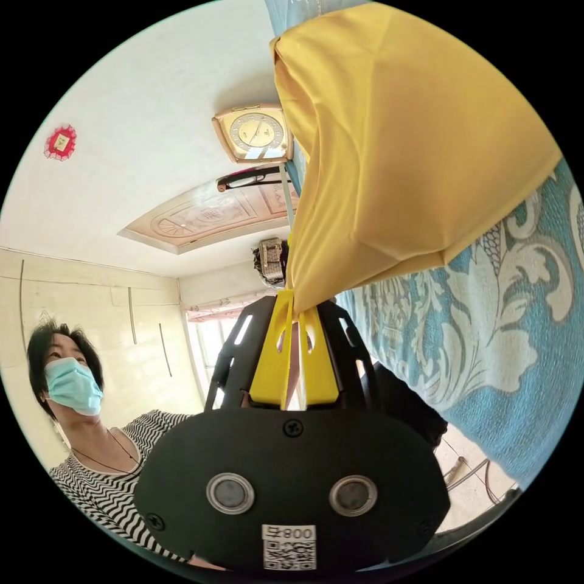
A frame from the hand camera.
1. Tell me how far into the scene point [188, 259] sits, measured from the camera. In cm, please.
233.0 centimetres.
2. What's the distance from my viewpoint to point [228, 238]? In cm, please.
195.8 centimetres.
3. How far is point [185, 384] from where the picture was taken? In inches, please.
110.4 inches.
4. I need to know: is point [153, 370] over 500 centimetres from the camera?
Nope.
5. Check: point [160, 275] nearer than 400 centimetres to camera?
Yep.
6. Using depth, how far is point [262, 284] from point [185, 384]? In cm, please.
260.7 centimetres.
